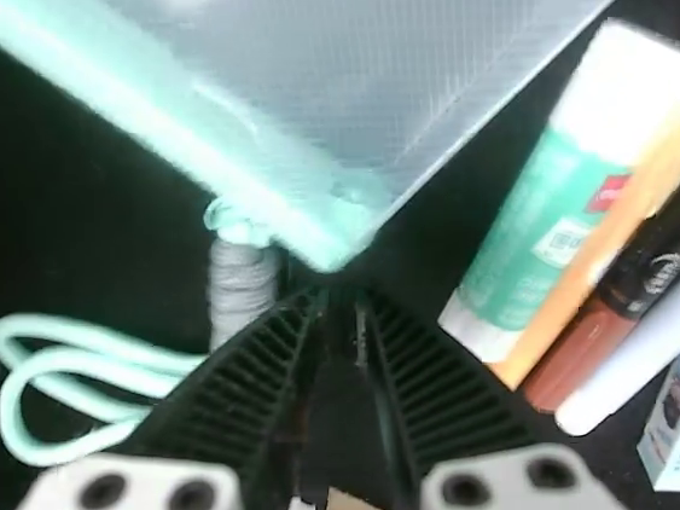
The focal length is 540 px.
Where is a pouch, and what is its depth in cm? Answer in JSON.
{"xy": [397, 61], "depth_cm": 11.0}
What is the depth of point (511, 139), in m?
0.121
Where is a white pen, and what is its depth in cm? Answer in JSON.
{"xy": [675, 331], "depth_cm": 13.2}
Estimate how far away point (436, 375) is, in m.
0.100
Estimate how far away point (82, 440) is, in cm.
16.9
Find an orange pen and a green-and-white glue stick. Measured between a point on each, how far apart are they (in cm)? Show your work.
Orange pen: at (639, 193), depth ≈ 10.7 cm
Green-and-white glue stick: at (542, 224), depth ≈ 11.0 cm
Difference in the image plane ≈ 1.9 cm
Depth difference = 11.0 − 10.7 = 0.3 cm
Distance = √(difference in the image plane² + depth difference²) = √(1.9² + 0.3²) = 1.9 cm
